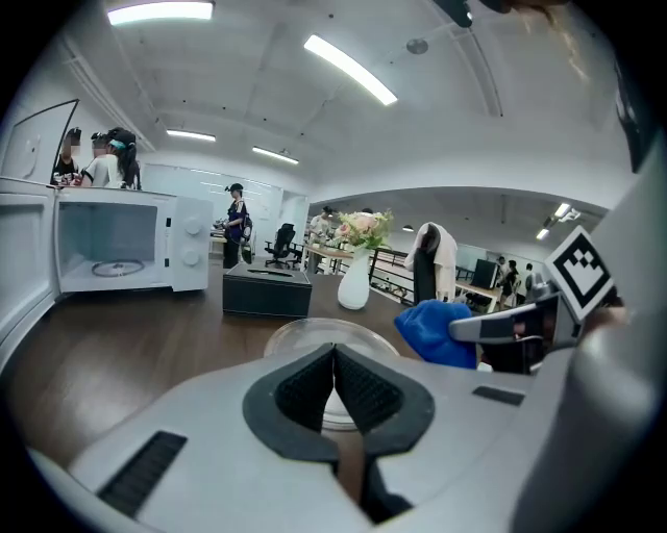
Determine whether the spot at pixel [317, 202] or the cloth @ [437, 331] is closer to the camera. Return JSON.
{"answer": "cloth @ [437, 331]"}
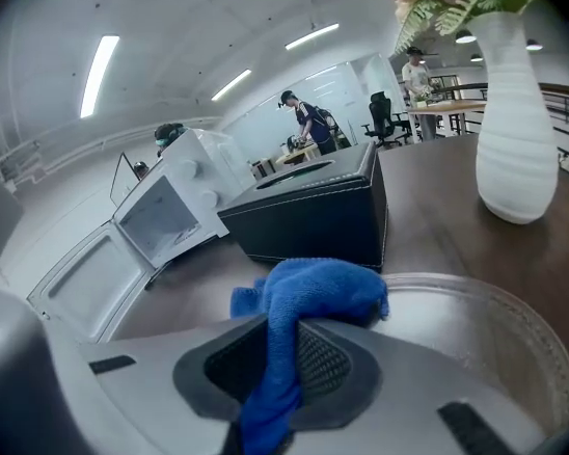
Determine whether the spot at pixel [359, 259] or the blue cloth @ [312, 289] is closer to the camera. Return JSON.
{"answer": "blue cloth @ [312, 289]"}
